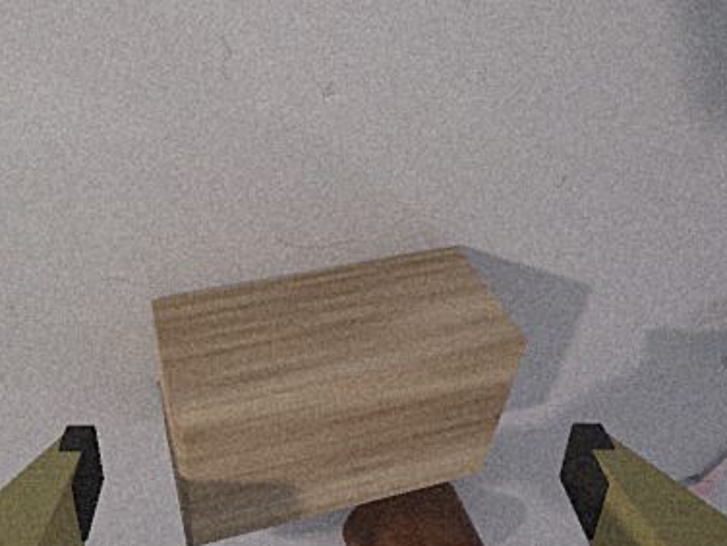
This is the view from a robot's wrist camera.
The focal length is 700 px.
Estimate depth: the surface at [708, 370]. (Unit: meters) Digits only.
0.244
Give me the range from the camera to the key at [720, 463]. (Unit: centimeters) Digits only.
29.4
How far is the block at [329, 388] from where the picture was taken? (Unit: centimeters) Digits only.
12.5
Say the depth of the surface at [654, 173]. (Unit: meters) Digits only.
0.167
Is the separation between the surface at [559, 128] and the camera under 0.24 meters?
Yes.
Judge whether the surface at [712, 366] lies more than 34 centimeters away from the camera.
No.
